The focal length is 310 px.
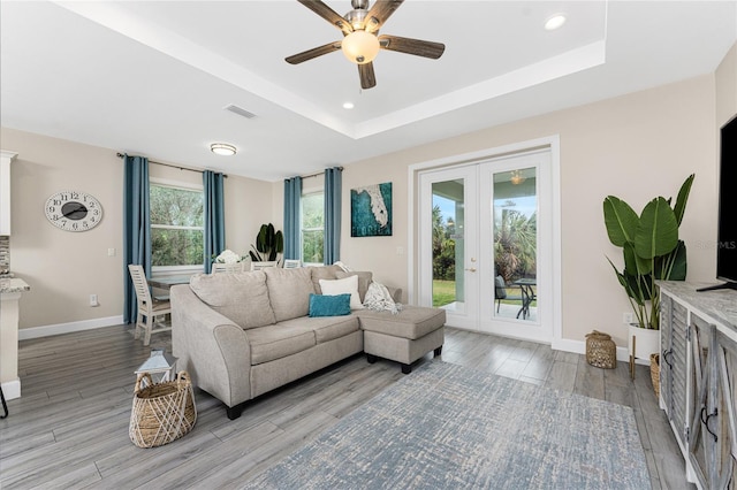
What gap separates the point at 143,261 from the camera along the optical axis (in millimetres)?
4934

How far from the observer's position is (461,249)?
4.33 metres

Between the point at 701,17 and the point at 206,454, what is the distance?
413 centimetres

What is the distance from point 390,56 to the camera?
111 inches

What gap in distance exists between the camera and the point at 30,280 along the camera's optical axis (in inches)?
161

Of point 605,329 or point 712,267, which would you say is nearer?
point 712,267

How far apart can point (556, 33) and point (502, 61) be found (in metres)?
0.46

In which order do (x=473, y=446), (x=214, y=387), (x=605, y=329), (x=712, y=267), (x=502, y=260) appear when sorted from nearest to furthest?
1. (x=473, y=446)
2. (x=214, y=387)
3. (x=712, y=267)
4. (x=605, y=329)
5. (x=502, y=260)

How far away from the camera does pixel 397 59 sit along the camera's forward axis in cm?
285

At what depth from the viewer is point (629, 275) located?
2.82 m

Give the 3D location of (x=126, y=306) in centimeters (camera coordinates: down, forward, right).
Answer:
(94, 476, -369)

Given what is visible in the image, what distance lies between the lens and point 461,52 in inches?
109

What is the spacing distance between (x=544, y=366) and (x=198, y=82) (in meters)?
4.19

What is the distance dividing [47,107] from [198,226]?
9.14 feet

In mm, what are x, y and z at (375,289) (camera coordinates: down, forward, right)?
(493, 3469, 83)

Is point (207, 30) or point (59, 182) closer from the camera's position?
point (207, 30)

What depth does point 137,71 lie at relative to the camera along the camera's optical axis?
8.82 ft

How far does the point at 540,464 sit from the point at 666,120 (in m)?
3.23

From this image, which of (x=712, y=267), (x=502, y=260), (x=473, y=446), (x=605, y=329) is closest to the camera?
(x=473, y=446)

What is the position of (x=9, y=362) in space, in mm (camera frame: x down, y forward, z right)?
(907, 2398, -2756)

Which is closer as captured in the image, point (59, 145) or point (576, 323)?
point (576, 323)

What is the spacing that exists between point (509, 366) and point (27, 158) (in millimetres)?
6327

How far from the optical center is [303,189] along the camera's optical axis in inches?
256
